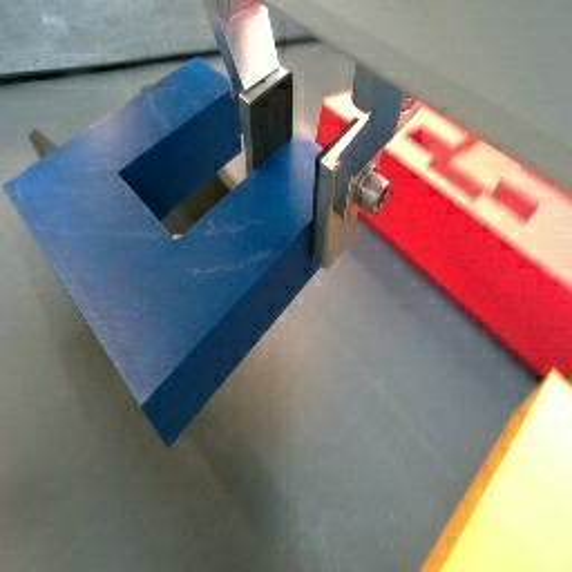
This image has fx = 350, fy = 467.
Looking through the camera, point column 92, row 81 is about 36.2 cm away.
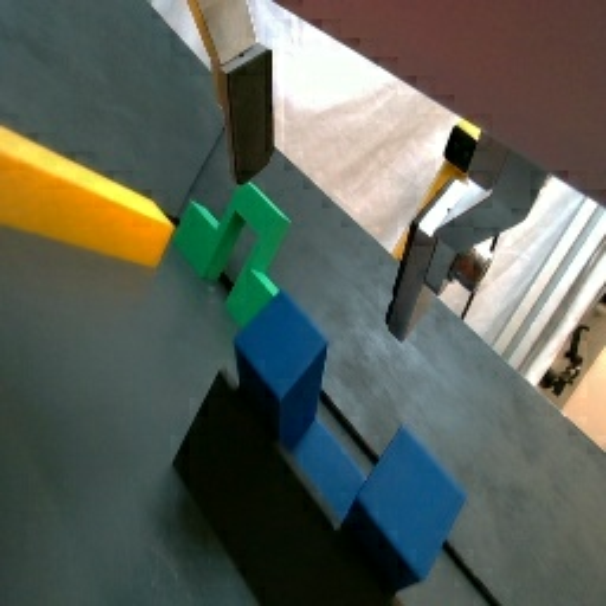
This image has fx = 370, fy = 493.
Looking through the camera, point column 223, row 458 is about 18.2 cm away.
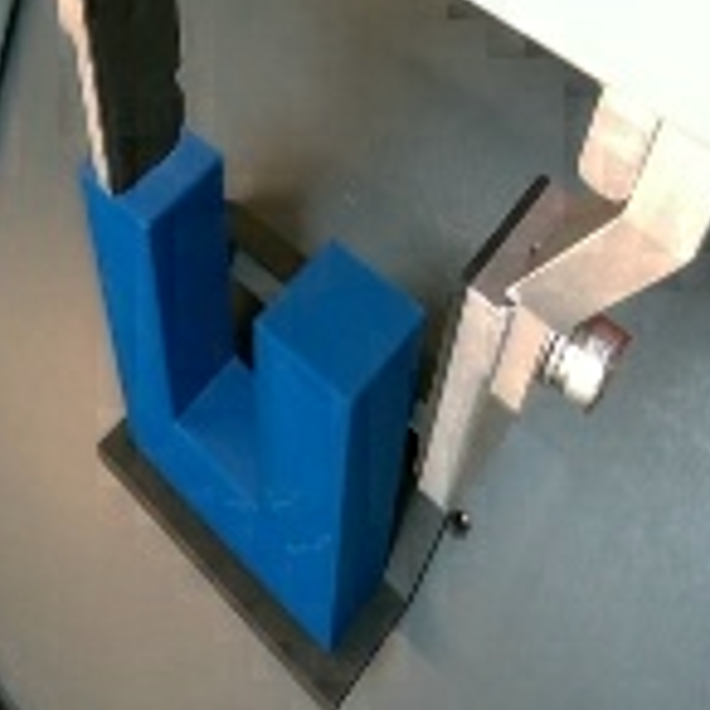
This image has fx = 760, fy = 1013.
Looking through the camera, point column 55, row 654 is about 34.8 cm away.
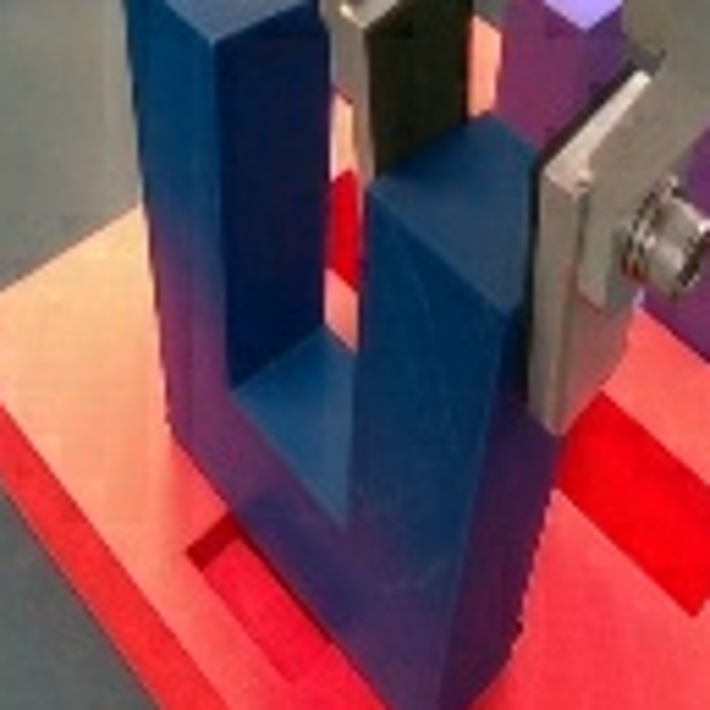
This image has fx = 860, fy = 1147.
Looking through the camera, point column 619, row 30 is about 27.8 cm away.
